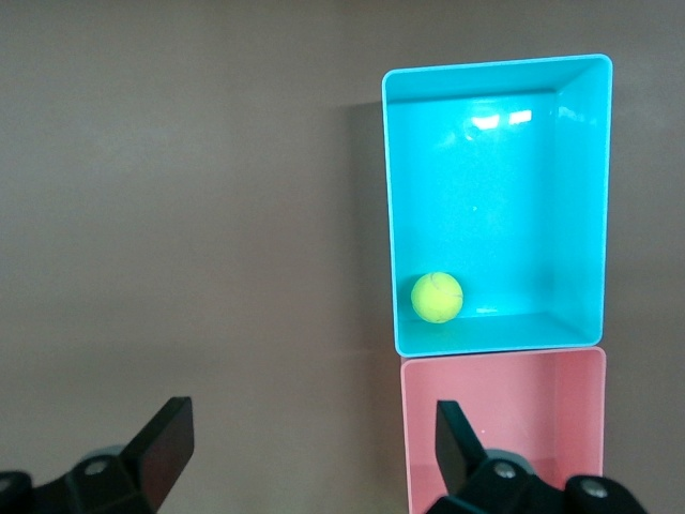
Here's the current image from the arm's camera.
Someone mistakenly called the bigger of these two the smaller one. Which did they call smaller, the yellow-green tennis ball or the blue bin at pixel (498, 145)?
a. the blue bin b. the yellow-green tennis ball
=> a.
If the yellow-green tennis ball and the blue bin at pixel (498, 145) were moved into a crowded drawer, which would need the smaller clear patch, the blue bin at pixel (498, 145) or the yellow-green tennis ball?
a. the yellow-green tennis ball b. the blue bin
=> a.
